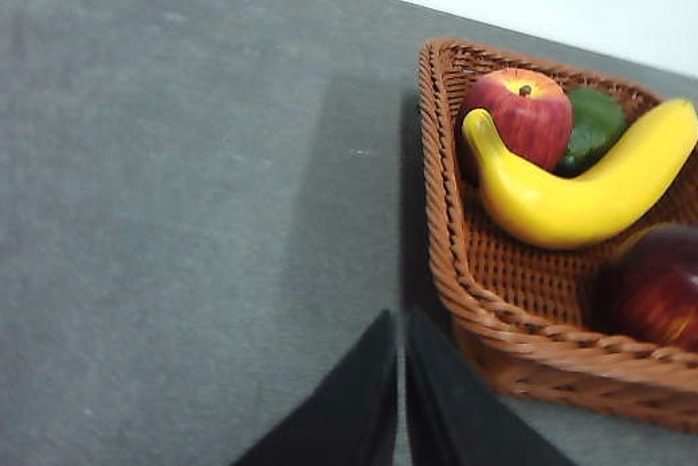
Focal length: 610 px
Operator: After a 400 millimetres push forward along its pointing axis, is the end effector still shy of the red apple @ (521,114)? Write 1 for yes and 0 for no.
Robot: 0
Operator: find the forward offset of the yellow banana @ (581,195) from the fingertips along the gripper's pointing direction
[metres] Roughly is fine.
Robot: The remaining forward travel before the fingers are even with the yellow banana @ (581,195) is 0.20 metres.
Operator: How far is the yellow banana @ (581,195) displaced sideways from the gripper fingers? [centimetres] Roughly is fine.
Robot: I need to move sideways to line up with the yellow banana @ (581,195), and the move is 10 centimetres right.
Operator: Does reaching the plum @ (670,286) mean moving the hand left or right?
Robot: To center on the plum @ (670,286), the arm must translate right.
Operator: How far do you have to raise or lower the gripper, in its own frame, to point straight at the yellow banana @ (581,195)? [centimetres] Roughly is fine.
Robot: In the gripper frame, the vertical correction needed to align with the yellow banana @ (581,195) is 5 centimetres down.
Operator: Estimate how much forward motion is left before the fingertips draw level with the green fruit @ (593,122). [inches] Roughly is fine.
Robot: Looking down the gripper's axis, the fingertips are behind the green fruit @ (593,122) by 11 inches.
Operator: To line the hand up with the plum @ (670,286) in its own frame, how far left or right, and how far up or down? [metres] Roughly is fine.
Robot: To center the plum @ (670,286) on the tool axis, the gripper moves 0.11 metres right and 0.06 metres down.
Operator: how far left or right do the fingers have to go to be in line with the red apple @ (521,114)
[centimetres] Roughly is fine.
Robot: The arm's lateral step to align the jaws with the red apple @ (521,114) is 7 centimetres right.
